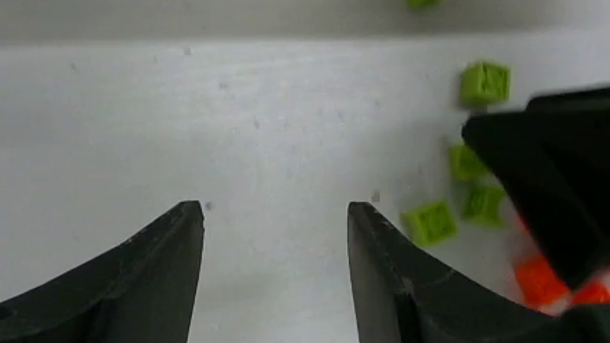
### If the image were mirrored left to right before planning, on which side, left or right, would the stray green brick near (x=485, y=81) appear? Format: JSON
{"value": "left"}

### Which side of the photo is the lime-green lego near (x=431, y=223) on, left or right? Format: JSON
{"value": "right"}

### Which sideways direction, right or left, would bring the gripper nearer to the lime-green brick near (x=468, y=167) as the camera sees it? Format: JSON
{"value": "right"}

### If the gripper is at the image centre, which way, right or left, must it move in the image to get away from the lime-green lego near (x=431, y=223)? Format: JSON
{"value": "left"}

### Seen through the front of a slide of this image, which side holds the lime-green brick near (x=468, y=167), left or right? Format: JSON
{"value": "right"}

